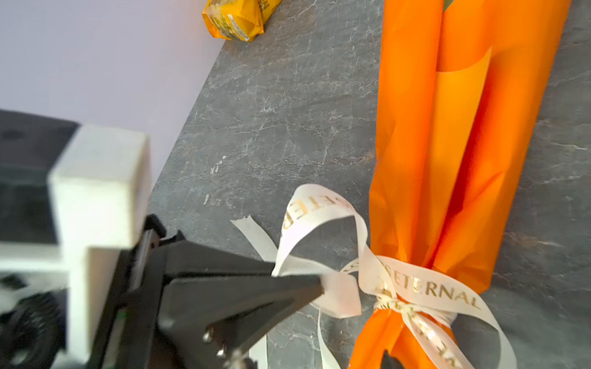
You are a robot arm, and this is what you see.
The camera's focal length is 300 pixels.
Q: Camera distance of the cream ribbon at (431, 291)? Measure in centimetres. A rough figure will do.
A: Its depth is about 20 cm.
Q: Estimate the true distance between the spot at (102, 64) and the cream ribbon at (431, 291). Measure in centimetres. A rough figure will do.
A: 59 cm or so.
Q: Now determine: the spot at (47, 11) or the spot at (555, 312), which is farther from the camera?
A: The spot at (47, 11) lies farther out.
Q: Distance, the spot at (404, 87) to the spot at (536, 255)? Measure in centimetres. A rough figure will do.
A: My estimate is 16 cm.
Q: Report the depth value at the spot at (536, 255). Measure in centimetres. A rough figure will do.
A: I'd say 22 cm.
Q: Can you tell how far the spot at (452, 200) is from the camera? Measure in centimetres. A rough figure will do.
A: The spot at (452, 200) sits about 21 cm away.
Q: Compared with the spot at (404, 87), is the spot at (102, 64) farther from the camera? (Y/N)
A: Y.
Q: Does the spot at (260, 6) fall at a range of less than 30 cm from the camera? (Y/N)
A: N.
